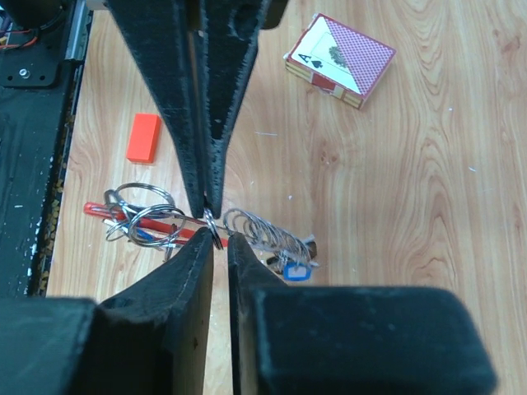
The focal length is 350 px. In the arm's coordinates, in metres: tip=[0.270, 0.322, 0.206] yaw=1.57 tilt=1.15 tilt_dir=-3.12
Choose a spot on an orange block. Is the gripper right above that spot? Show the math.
Orange block: pixel (146, 121)
Going straight down, the gripper lands at: (239, 269)
Gap right in the image ≈ -0.095 m
Gap up in the image ≈ 0.151 m
Image right, in the arm's axes = (cos(yaw), sin(yaw)) = (cos(1.57), sin(1.57)) = (0.001, 1.000)
Image up, in the arm's axes = (-sin(yaw), cos(yaw)) = (-1.000, 0.001)
Move = gap right × image right + gap up × image up = -0.095 × (0.001, 1.000) + 0.151 × (-1.000, 0.001) = (-0.151, -0.095) m
New position = tip + move = (0.270, 0.322) + (-0.151, -0.095) = (0.119, 0.227) m
Distance to move = √((-0.151)² + (-0.095)²) = 0.178 m
Lined up (within 0.02 m)? 0.178 ≥ 0.02, so no
